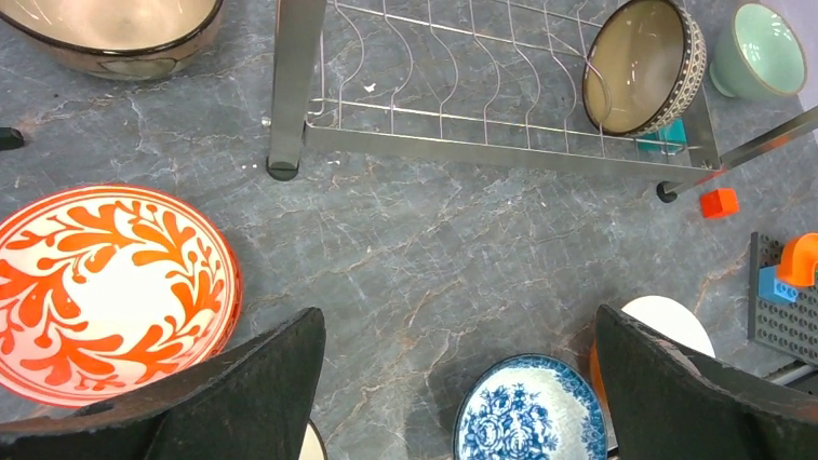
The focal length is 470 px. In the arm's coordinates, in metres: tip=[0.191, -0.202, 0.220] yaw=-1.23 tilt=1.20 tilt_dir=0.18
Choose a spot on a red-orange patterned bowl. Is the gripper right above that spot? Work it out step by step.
Red-orange patterned bowl: pixel (108, 286)
Spot straight below the gripper: (350, 363)
Error right in the picture ≈ -0.146 m
Error up in the picture ≈ 0.039 m
Picture right, in the arm's axes = (cos(yaw), sin(yaw)) = (cos(-1.23), sin(-1.23)) = (0.334, -0.942)
Picture up, in the arm's axes = (-sin(yaw), cos(yaw)) = (0.942, 0.334)
Move = error right × picture right + error up × picture up = -0.146 × (0.334, -0.942) + 0.039 × (0.942, 0.334) = (-0.012, 0.151) m
Goal = tip + move = (0.191, -0.202) + (-0.012, 0.151) = (0.179, -0.051) m
Distance to move = √((-0.012)² + 0.151²) = 0.151 m
Lined up (within 0.02 m)? 0.151 ≥ 0.02, so no
